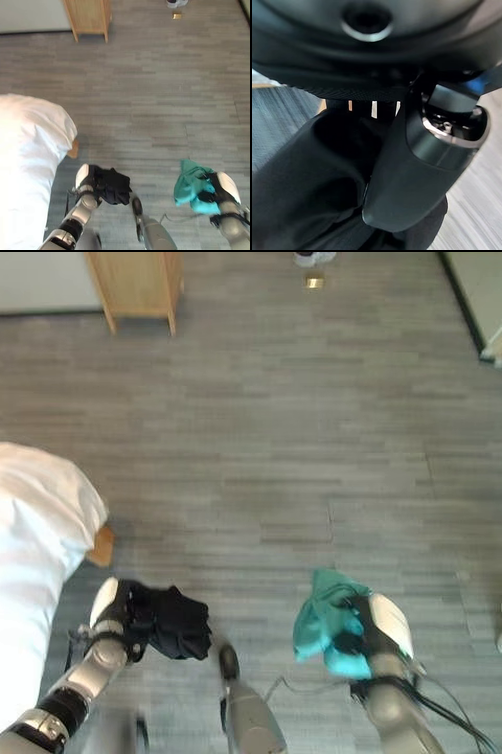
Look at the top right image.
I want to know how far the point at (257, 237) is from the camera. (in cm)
8.2 centimetres
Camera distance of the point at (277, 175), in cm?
8.8 centimetres
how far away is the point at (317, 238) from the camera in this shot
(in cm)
8.6 centimetres
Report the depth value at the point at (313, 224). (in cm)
8.5 centimetres
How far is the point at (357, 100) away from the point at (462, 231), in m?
0.805 metres
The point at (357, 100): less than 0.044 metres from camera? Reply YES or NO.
NO
